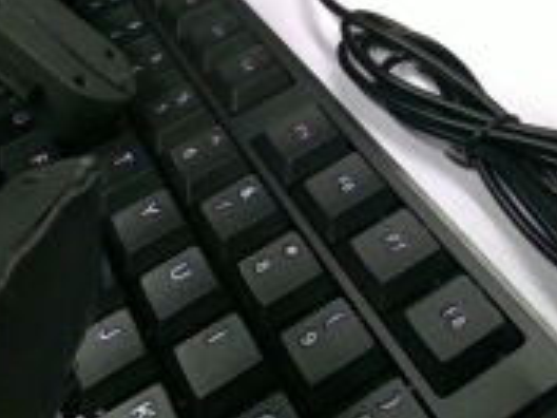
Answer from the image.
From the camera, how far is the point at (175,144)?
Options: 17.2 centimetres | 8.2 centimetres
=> 17.2 centimetres
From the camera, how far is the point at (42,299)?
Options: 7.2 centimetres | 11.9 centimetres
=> 7.2 centimetres
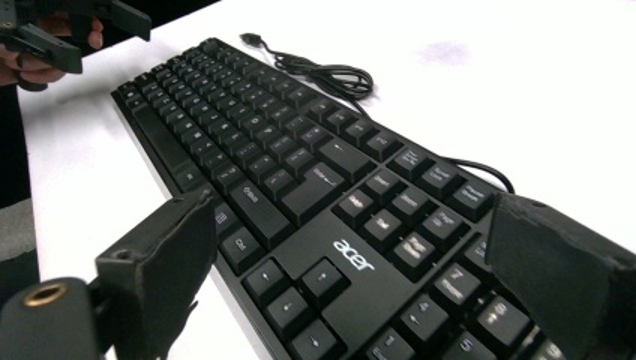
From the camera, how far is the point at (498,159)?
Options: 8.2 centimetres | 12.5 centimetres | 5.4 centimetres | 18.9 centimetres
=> 18.9 centimetres
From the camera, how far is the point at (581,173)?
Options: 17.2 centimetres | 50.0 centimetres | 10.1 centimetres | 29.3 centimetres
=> 17.2 centimetres
